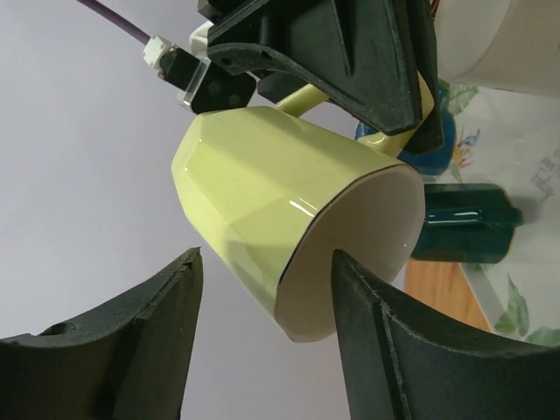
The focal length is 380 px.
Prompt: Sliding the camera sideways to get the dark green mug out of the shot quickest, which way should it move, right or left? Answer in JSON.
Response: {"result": "left"}

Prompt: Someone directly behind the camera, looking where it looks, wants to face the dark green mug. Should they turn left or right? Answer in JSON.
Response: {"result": "right"}

